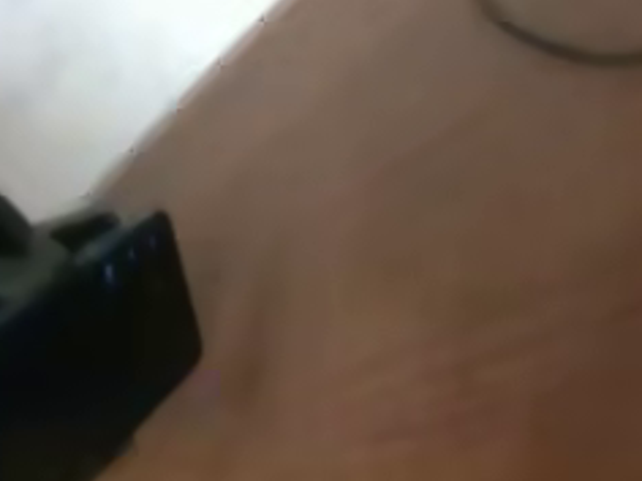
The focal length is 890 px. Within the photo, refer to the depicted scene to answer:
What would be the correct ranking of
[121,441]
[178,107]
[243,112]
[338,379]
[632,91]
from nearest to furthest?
[121,441] < [632,91] < [338,379] < [243,112] < [178,107]

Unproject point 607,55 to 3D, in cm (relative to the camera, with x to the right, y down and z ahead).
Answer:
(12.3, -8.0, 40.1)

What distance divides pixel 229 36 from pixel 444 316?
41.8 cm

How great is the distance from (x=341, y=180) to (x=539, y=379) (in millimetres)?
230

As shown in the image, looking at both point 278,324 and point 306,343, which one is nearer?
point 306,343

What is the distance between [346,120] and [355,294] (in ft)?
0.473

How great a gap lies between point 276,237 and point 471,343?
0.221 meters

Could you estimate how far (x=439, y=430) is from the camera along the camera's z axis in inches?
14.95

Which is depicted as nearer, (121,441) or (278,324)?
(121,441)

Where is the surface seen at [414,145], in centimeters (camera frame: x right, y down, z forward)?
(5.0, -5.2, 49.6)

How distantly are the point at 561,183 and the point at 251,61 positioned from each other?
17.08 inches

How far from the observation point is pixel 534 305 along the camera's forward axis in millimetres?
368

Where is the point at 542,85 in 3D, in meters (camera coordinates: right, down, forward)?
(0.102, -0.073, 0.430)

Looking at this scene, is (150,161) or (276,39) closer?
(276,39)

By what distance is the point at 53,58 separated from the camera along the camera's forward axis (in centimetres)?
77.7

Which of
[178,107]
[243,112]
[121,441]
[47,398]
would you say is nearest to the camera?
[47,398]

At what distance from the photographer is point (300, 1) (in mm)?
717

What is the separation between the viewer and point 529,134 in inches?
16.55

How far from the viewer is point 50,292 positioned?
306 millimetres

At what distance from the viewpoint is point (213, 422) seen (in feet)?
1.776

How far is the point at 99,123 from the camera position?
840mm

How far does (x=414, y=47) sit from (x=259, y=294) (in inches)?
7.11

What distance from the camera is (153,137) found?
85.2cm
